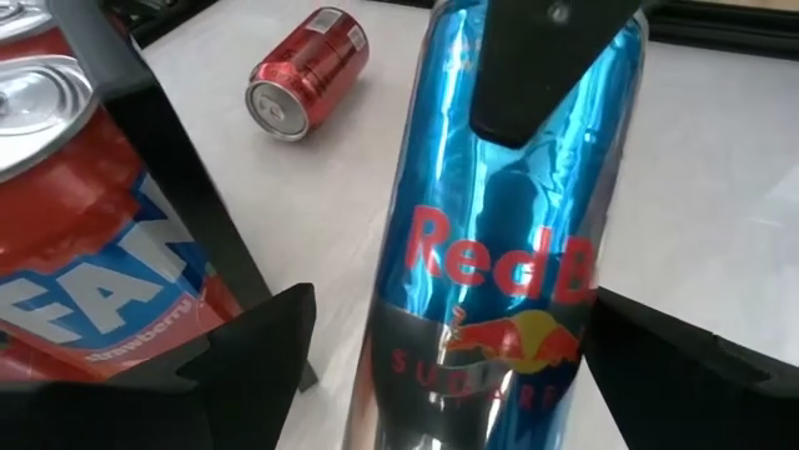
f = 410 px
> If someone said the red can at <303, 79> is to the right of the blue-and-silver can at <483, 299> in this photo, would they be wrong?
yes
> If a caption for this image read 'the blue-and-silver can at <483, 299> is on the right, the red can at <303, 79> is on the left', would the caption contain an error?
no
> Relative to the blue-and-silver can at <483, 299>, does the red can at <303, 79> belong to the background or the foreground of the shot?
the background
